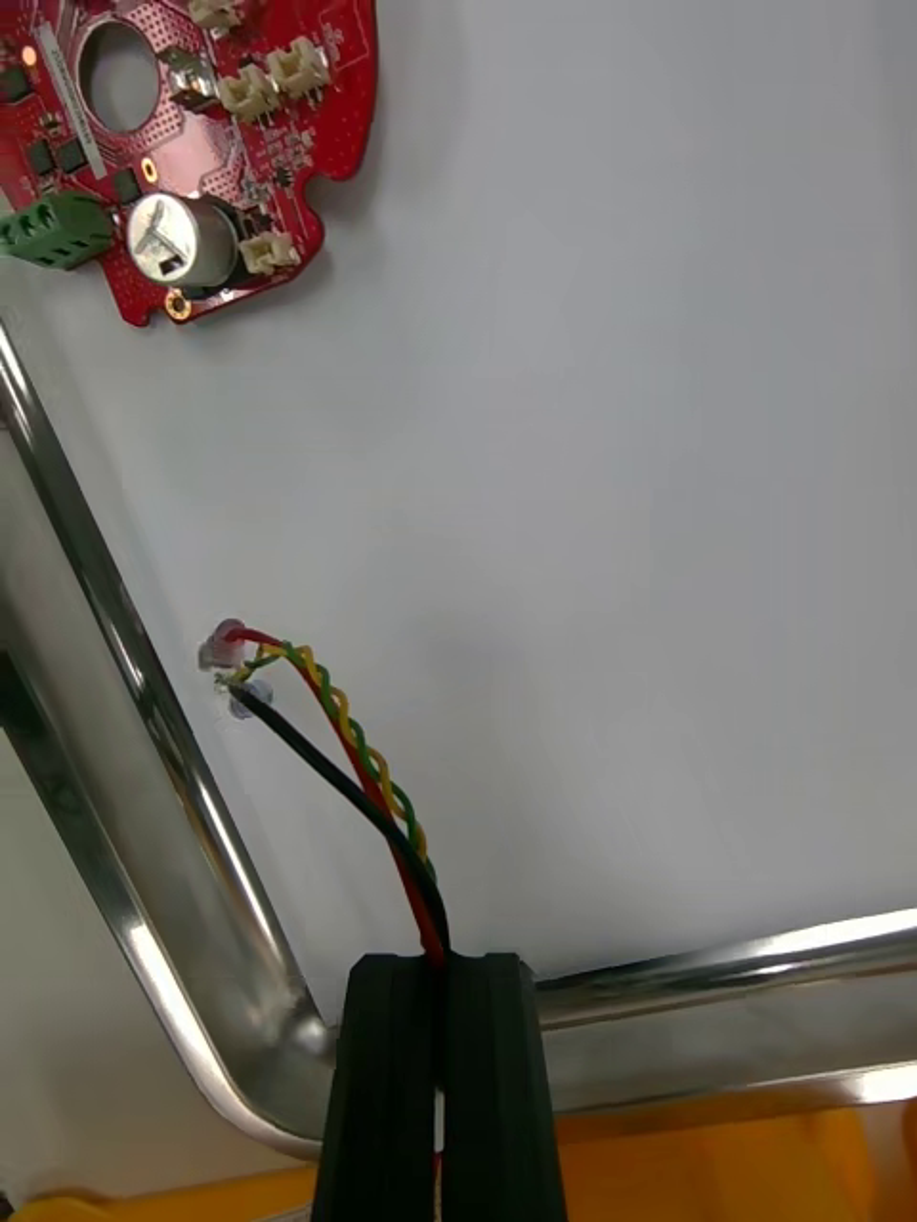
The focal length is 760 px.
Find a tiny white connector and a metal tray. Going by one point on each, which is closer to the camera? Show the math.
Tiny white connector: pixel (304, 65), depth ≈ 13.0 cm
Metal tray: pixel (186, 902), depth ≈ 19.4 cm
Depths: 13.0 < 19.4
Answer: tiny white connector
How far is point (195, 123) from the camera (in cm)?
14.5
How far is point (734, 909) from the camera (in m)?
0.199
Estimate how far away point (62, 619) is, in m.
0.175
